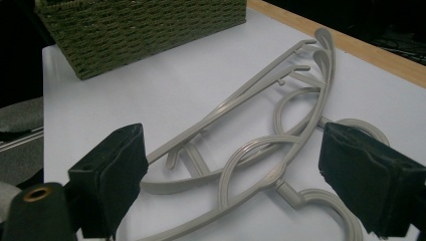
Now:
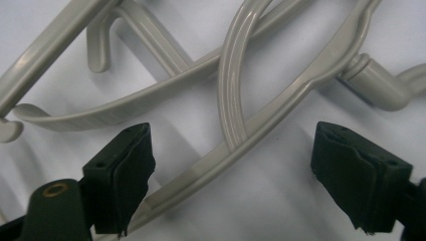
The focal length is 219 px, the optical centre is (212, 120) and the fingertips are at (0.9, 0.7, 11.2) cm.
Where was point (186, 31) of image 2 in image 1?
[210, 159]
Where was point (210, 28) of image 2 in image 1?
[221, 159]
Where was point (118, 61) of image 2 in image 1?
[176, 166]
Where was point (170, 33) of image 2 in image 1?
[203, 159]
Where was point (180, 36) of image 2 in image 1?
[207, 161]
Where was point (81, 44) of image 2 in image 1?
[165, 158]
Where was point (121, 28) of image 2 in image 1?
[181, 153]
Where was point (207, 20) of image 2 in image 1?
[220, 155]
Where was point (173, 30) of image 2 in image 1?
[204, 157]
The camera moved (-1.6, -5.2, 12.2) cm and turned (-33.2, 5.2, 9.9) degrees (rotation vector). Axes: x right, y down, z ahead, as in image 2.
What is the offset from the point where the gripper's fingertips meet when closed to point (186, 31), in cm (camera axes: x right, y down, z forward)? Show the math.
Same point in image 1: (210, 159)
Lens distortion: small
Without the rotation = (210, 159) rotated by (33.2, -5.2, -9.9) degrees = (184, 29)
Parallax in x = 184 − 186 = -2 px, too small to triangulate
Estimated depth ≈ 11.8 cm
Right of the camera = (x − centre x) × depth ÷ focal length = (186 − 212) × 11.8 ÷ 219 = -1.4 cm
Down from the camera = (y − centre y) × depth ÷ focal length = (31 − 120) × 11.8 ÷ 219 = -4.8 cm
From the fingertips = (right, down, depth) − fingertips = (-1.4, -4.8, 11.8) − (0.9, 0.7, 11.2) = (-2.3, -5.5, 0.6) cm
If I closed now, would that point be between the fingertips? no
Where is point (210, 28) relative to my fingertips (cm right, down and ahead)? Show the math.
Same point in image 1: (221, 159)
Lens distortion: small
Without the rotation = (221, 159) rotated by (33.2, -5.2, -9.9) degrees = (196, 27)
Parallax in x = 196 − 210 = -14 px
Pixels from centre = 196 − 212 = -16 px
Depth = (focal length × move right − pixels from centre × move ahead) ÷ parallax = (219 × (-1.6) − (-16) × 12.2) ÷ (-14) = (-350.4 − (-195.2)) ÷ (-14) = -155.2 ÷ (-14) = 11.1 cm
Right of the camera = (x − centre x) × depth ÷ focal length = (210 − 212) × 11.1 ÷ 219 = -0.1 cm
Down from the camera = (y − centre y) × depth ÷ focal length = (28 − 120) × 11.1 ÷ 219 = -4.7 cm
From the fingertips = (right, down, depth) − fingertips = (-0.1, -4.7, 11.1) − (0.9, 0.7, 11.2) = (-1.0, -5.4, -0.1) cm
If I closed now, would that point be between the fingertips? no
